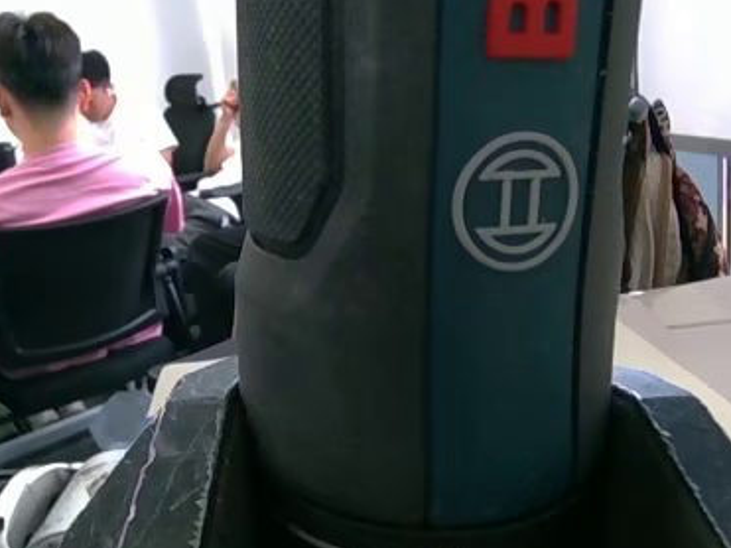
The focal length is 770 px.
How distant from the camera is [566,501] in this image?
7.3cm

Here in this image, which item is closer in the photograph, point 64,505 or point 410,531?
point 410,531

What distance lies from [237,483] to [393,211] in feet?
0.096

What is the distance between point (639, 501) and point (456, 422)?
0.065ft

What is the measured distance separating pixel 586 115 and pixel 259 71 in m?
0.027

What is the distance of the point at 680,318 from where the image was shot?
655 mm

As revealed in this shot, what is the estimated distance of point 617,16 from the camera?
0.202 ft

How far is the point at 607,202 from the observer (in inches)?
2.59

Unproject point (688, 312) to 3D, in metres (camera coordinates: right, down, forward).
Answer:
(0.280, 0.034, 0.668)

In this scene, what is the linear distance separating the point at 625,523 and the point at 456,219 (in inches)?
1.39

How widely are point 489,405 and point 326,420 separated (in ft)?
0.048

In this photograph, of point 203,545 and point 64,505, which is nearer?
point 203,545

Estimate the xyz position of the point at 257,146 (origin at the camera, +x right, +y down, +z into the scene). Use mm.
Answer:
(-9, -11, 66)

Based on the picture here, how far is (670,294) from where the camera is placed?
0.715 metres

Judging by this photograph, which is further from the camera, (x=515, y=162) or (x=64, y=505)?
(x=64, y=505)

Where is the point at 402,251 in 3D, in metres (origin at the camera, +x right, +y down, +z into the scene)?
(0.003, -0.002, 0.063)

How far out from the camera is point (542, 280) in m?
0.065

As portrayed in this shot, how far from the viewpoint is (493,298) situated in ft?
0.209

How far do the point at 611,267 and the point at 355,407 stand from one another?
26 mm

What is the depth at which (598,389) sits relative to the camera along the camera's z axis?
7.2cm

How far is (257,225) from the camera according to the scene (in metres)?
0.068
